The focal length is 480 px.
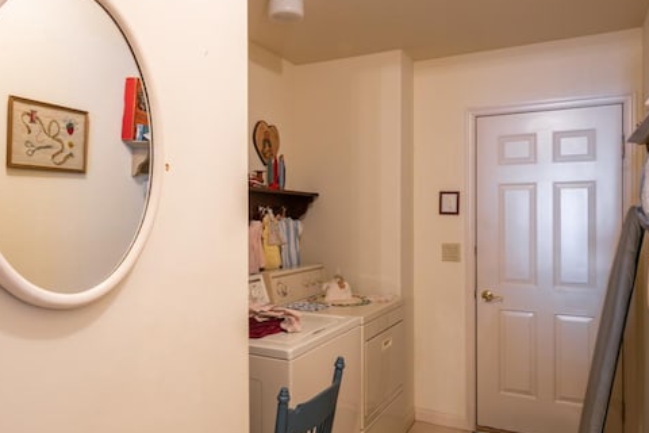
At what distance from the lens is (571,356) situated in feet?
9.35

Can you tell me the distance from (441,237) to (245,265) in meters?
2.14

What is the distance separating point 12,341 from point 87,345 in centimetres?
14

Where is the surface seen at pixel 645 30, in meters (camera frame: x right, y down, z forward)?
(1.73, -1.00, 2.54)

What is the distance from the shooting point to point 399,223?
305 centimetres

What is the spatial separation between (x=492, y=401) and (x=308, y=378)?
1.75 meters

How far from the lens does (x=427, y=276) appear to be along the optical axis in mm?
3246

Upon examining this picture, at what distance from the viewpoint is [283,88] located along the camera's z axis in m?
3.28

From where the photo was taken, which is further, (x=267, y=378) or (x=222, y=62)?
(x=267, y=378)

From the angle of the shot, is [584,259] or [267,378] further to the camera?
[584,259]

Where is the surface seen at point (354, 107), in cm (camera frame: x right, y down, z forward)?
(20, -72, 318)

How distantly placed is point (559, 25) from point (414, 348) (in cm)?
219

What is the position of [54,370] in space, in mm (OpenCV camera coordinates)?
(-456, 260, 815)

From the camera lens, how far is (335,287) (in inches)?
110

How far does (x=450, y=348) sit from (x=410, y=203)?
3.32 ft

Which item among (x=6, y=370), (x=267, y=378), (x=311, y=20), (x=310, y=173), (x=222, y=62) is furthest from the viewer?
(x=310, y=173)

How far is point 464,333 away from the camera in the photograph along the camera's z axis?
3.13 metres

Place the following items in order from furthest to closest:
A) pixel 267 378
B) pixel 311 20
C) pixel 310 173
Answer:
1. pixel 310 173
2. pixel 311 20
3. pixel 267 378

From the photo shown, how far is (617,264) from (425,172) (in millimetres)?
1384

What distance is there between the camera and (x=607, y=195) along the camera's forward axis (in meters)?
2.75

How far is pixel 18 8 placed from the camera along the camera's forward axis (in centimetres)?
76

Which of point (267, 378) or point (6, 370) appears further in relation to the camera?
point (267, 378)

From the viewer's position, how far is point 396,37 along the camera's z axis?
2842 millimetres
